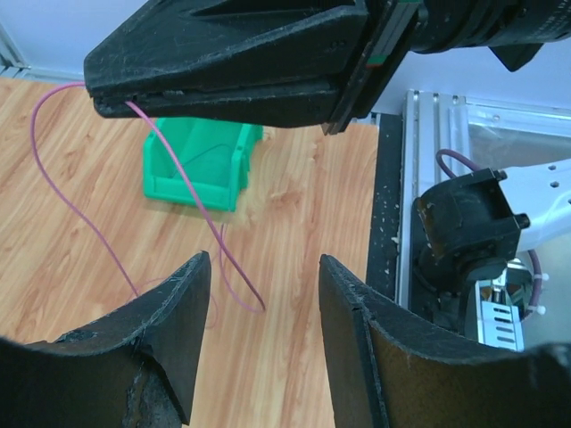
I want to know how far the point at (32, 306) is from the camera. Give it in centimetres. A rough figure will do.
43 centimetres
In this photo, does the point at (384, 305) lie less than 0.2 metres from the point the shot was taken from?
Yep
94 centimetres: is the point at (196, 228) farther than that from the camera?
Nope
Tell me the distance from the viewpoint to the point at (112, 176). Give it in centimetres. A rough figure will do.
53 centimetres
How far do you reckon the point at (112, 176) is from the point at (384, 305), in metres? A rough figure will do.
0.51 metres
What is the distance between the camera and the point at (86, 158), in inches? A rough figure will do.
22 inches
